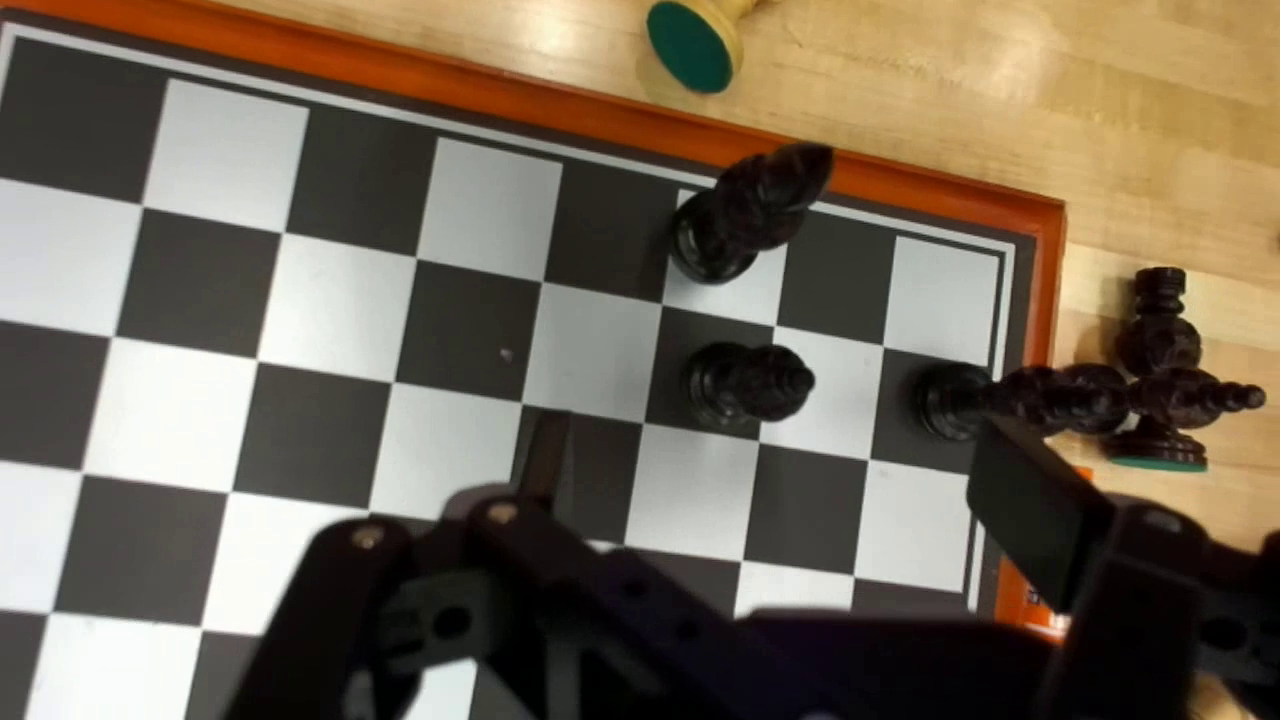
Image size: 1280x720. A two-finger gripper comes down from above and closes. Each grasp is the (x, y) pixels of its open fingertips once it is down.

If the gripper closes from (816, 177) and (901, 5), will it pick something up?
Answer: No

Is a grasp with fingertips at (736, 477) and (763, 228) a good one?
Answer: No

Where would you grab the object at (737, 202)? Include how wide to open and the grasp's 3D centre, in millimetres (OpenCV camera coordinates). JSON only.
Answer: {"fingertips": [[696, 103], [818, 307]], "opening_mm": 64, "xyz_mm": [31, -42, 199]}

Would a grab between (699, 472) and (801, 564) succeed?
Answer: No

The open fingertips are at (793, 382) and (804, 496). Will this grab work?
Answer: No

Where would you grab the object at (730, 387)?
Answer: [[731, 317], [740, 456]]

